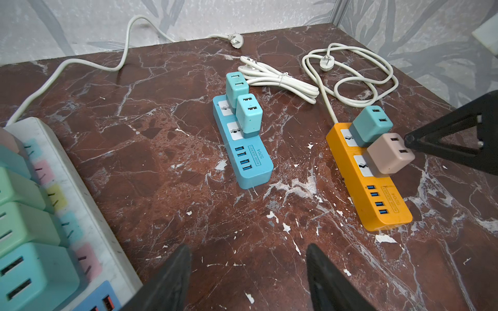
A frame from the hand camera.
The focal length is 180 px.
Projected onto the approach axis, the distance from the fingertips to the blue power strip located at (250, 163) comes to 5.8in.
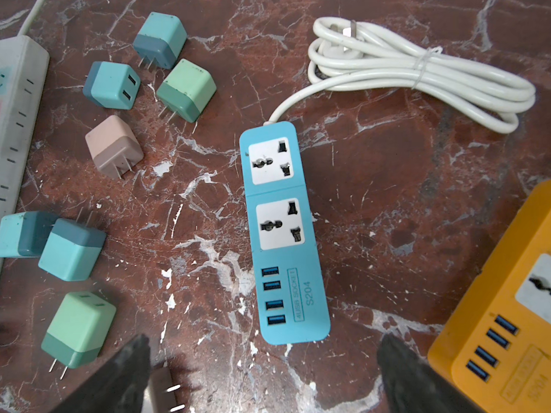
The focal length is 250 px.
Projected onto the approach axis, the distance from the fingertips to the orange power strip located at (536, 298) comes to 2.0in.
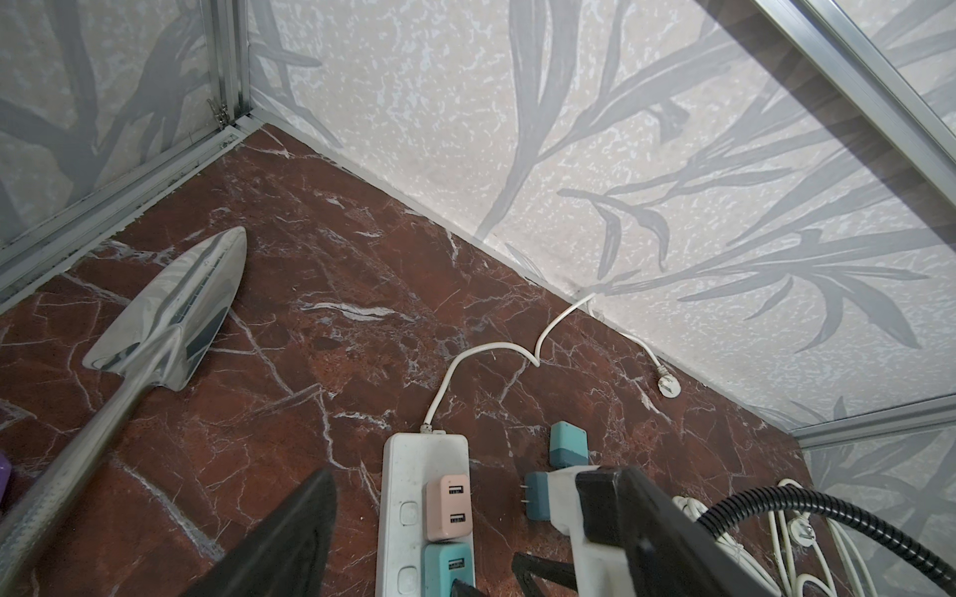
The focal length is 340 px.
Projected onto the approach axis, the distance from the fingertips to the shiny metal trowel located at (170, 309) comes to 7.4in.
